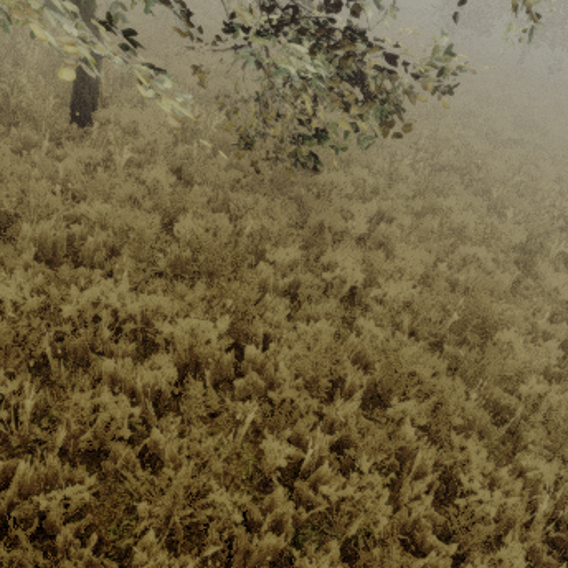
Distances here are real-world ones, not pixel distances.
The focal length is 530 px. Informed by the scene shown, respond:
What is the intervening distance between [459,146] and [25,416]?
39.7 ft

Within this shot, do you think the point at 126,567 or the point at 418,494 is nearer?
the point at 126,567

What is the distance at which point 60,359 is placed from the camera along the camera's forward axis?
15.9ft

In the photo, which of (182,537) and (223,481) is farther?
(223,481)

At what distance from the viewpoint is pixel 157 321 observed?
17.2ft

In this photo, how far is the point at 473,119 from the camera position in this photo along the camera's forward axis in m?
16.1

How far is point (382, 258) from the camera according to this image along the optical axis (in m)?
6.80

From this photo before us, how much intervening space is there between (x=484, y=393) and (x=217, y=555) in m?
3.39

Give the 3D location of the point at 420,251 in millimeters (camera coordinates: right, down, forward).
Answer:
(1922, -452, 7359)

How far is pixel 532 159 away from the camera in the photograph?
1422 centimetres

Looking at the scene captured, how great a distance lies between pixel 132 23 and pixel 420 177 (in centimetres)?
975

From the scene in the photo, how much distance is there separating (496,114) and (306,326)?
16672 mm

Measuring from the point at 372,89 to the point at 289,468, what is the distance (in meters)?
4.90

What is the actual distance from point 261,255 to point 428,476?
358 cm

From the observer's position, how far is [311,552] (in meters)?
3.73

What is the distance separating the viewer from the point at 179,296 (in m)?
5.79

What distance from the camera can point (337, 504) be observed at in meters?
4.09

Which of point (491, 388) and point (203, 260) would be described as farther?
point (203, 260)

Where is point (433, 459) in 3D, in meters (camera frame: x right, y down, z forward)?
(1.28, 1.50, 4.48)

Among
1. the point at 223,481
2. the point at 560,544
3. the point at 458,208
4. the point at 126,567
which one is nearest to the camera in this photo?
the point at 126,567

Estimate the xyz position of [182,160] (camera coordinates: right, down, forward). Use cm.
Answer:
(-157, -192, 829)

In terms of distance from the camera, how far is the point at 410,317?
20.5ft

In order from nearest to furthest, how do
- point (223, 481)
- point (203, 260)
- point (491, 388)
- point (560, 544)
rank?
1. point (223, 481)
2. point (560, 544)
3. point (491, 388)
4. point (203, 260)
